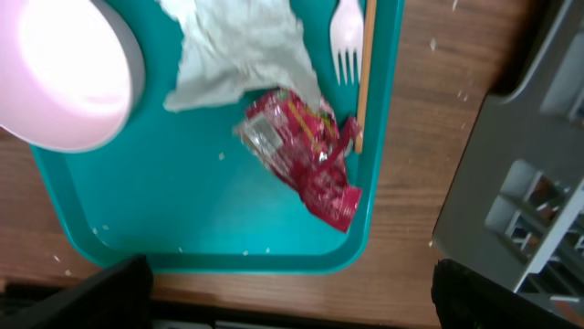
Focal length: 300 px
Operator: To lose sight of the small pink round bowl at (71, 60) as quickly as possible by panning, which way should the camera go, right or left?
Robot: right
Operator: Pulling the teal tray at (175, 200) toward the side edge of the photo it's farthest from: right or left?
Robot: right
Operator: Say the small pink round bowl at (71, 60) is blown rightward. Does it drift toward the middle or the edge of the image?
Robot: the middle
